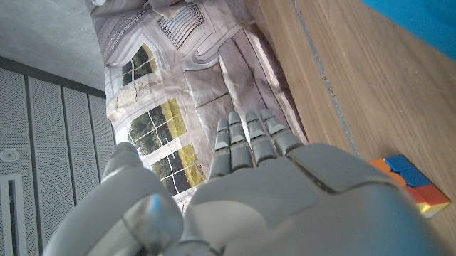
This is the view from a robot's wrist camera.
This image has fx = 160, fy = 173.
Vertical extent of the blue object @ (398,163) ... 1.8 cm
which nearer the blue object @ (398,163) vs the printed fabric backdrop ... the blue object
